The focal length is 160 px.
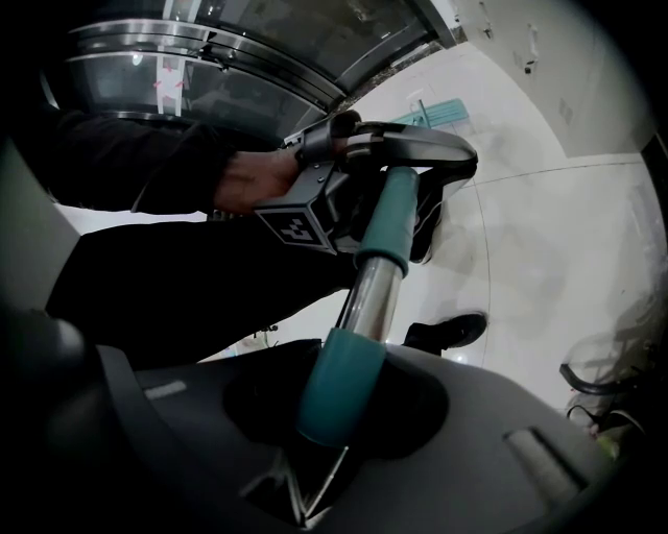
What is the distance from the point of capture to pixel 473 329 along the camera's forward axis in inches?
15.26

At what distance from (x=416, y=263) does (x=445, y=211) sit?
0.742 feet

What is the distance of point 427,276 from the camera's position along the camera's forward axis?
1.809 ft

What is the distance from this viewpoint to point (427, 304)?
0.546 m

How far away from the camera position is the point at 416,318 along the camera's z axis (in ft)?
1.881

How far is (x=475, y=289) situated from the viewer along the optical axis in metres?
0.421

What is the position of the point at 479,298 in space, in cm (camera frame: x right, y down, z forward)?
(47.5, 11.1, 40.8)

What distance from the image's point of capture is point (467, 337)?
15.41 inches

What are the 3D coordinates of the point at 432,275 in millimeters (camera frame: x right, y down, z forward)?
(364, 41, 536)

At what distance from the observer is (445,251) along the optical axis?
0.503m

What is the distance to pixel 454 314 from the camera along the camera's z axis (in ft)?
1.536

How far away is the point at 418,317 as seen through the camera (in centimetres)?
57.0

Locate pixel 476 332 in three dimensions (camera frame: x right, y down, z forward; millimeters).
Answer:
(449, 214, 380)

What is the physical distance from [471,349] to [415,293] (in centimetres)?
29.6
